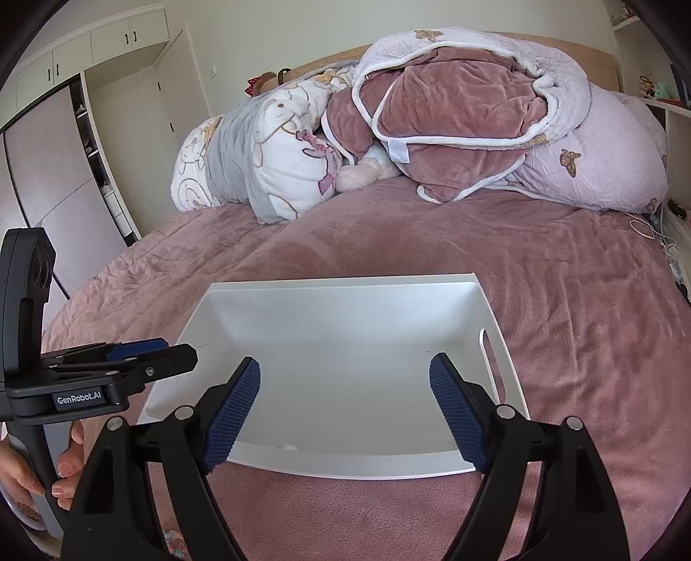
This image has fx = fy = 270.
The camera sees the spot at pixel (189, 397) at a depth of 20.9 centimetres.
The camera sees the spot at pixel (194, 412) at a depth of 7.0 centimetres.
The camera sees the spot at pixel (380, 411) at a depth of 24.6 centimetres.
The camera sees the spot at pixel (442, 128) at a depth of 45.0 centimetres.
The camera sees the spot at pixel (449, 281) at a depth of 24.2 centimetres.
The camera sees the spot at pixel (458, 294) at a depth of 24.5 centimetres.
